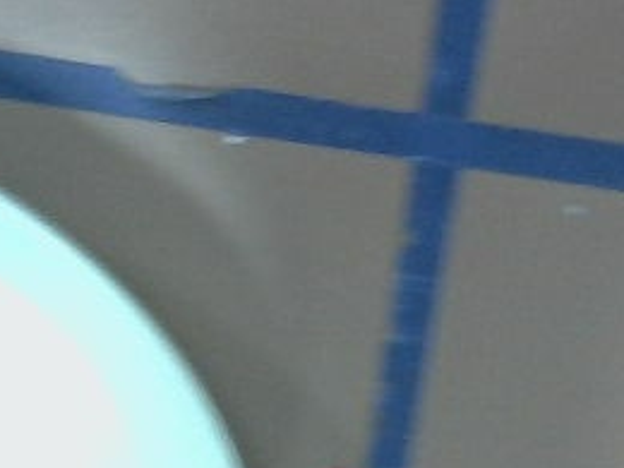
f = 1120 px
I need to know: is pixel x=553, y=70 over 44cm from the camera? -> No
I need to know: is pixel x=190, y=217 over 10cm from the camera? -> Yes
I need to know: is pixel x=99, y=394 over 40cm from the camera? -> No
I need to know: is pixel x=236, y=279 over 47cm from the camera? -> No
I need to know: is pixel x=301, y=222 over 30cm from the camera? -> No
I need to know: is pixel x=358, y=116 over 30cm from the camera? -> No
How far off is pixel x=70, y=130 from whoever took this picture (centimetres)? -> ~21.5cm
